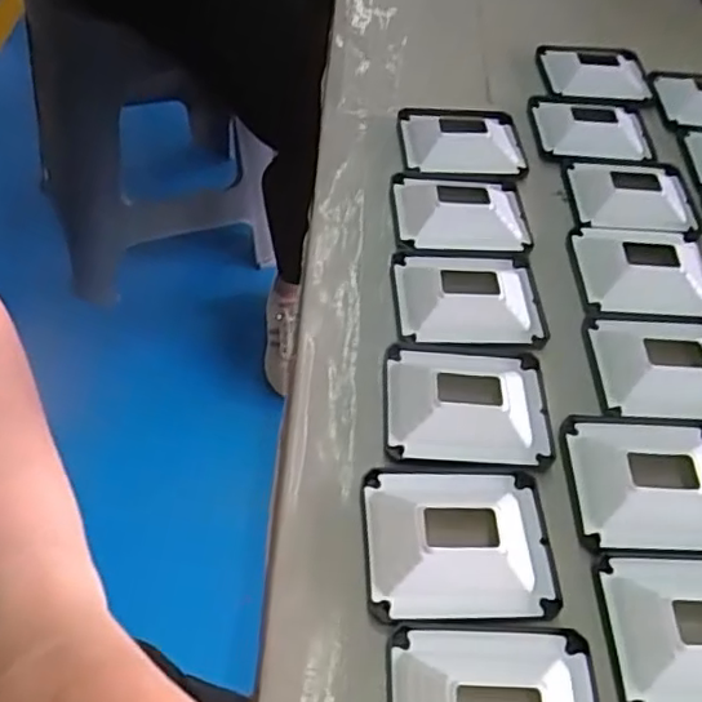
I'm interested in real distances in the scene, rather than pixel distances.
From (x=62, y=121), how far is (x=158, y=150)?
0.553 meters

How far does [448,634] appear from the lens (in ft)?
0.973

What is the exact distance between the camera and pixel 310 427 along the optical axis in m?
0.356

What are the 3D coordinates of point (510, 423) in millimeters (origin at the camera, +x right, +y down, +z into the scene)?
(76, 35, 355)

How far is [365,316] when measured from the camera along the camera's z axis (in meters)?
0.411

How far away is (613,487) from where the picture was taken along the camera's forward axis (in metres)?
0.337

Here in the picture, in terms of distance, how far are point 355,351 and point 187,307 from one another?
1.101 metres

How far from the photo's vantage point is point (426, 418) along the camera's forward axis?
0.351 meters

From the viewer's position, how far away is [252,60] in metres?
1.070

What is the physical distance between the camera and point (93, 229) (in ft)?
4.617

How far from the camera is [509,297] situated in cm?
40.7

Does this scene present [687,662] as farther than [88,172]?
No

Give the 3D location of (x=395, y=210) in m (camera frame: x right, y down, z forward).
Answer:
(0.028, -0.087, 0.461)

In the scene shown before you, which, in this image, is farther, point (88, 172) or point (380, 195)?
point (88, 172)

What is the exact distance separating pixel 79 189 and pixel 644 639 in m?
1.288

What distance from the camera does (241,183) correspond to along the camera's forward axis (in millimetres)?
1312

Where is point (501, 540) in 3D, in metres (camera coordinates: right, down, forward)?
(0.062, 0.078, 0.310)

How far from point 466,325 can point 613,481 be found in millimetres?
108

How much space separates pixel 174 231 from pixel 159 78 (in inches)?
11.88

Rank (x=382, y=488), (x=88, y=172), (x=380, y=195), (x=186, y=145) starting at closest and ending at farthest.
(x=382, y=488) < (x=380, y=195) < (x=88, y=172) < (x=186, y=145)

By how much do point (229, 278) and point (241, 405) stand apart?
26.3cm

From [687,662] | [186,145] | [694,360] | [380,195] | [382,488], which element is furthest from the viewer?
[186,145]

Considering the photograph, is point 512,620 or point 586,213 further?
point 586,213
